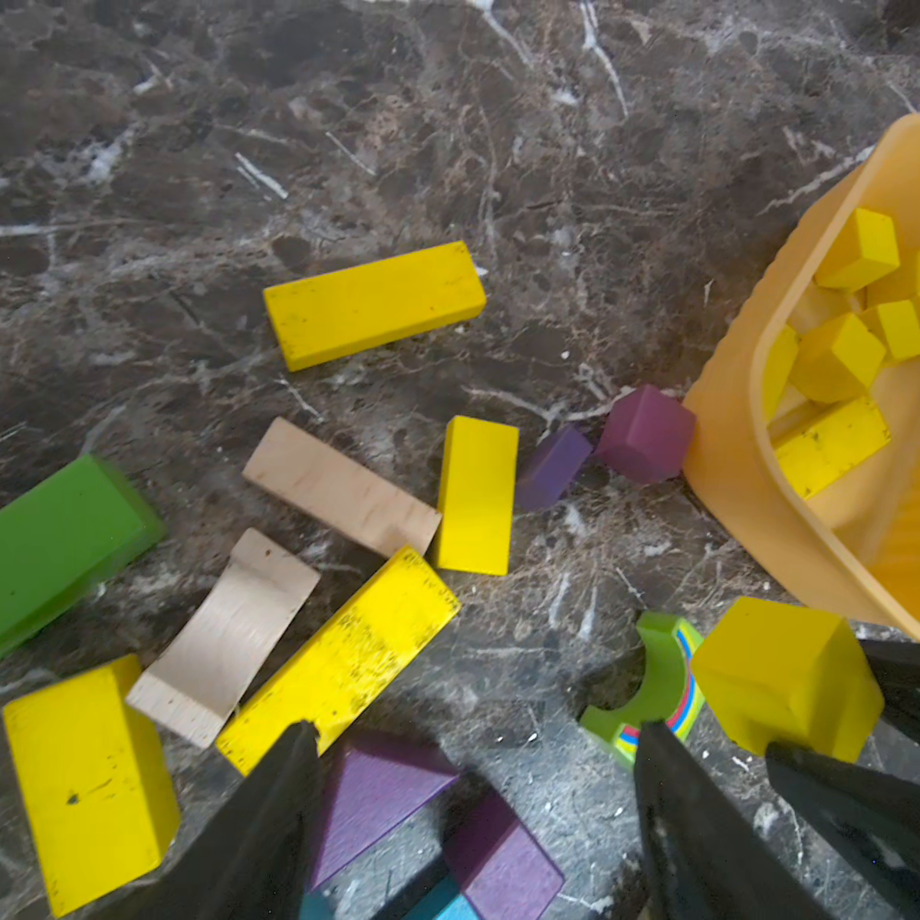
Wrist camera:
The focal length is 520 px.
> Which way does the pale wooden block at (192, 685) slide in the picture if it's pulled toward the short yellow bar at (478, 468), right or left?
right
> Suppose the lens faces south horizontally: is the pale wooden block at (192, 685) more to the east or west of the image centre?
east
